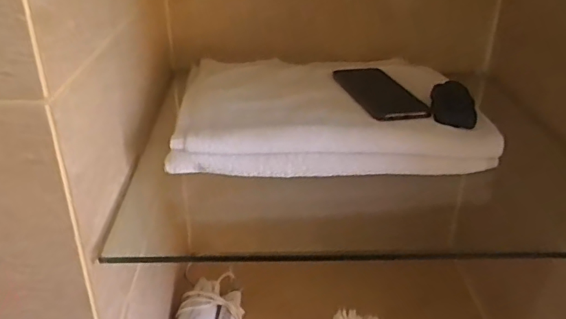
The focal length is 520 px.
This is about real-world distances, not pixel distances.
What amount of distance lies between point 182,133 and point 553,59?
0.542 m

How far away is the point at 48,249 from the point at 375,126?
38.7 centimetres

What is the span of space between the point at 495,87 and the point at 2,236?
0.824 meters

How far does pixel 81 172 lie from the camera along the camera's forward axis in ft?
1.613

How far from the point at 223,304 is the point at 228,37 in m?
0.498

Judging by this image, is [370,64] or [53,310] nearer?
[53,310]

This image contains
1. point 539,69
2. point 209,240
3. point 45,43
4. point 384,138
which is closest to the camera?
point 45,43

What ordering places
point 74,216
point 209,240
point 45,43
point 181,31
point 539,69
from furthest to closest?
point 209,240
point 181,31
point 539,69
point 74,216
point 45,43

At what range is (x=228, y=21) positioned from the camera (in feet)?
3.202

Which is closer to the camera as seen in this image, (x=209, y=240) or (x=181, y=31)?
(x=181, y=31)

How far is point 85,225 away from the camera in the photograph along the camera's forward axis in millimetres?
498

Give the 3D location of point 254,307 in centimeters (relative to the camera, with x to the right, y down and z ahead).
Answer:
(-5.5, 28.1, 98.1)

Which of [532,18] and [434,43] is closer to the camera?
[532,18]

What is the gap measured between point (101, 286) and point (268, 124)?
0.857 feet

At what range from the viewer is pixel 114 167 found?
0.595 meters

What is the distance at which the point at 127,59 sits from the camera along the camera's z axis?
656mm

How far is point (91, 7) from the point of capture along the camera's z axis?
0.521 metres

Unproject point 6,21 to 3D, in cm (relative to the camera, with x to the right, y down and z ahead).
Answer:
(-20.4, -10.2, 38.2)

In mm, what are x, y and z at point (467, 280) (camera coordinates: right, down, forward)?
(366, 240, 1025)

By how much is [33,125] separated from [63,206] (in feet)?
0.260

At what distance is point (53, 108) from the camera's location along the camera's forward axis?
1.388 feet

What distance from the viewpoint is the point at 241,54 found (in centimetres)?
100.4

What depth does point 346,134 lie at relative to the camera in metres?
0.621
